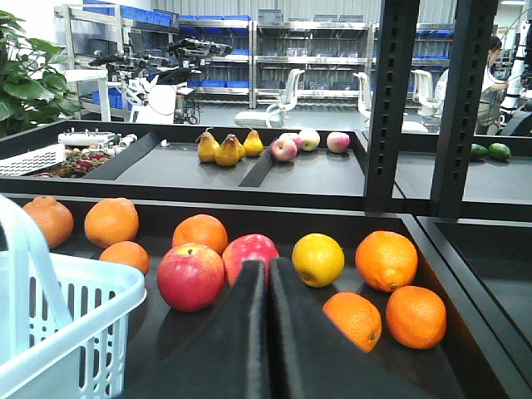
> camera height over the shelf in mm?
367
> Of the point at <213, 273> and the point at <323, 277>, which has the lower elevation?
point at <323, 277>
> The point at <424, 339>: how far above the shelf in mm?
33
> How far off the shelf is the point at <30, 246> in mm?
232
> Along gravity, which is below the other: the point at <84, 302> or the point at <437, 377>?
point at <437, 377>
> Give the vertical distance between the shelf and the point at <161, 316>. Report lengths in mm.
0
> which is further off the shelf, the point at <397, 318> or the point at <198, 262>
point at <198, 262>
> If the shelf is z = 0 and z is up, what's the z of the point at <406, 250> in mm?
74
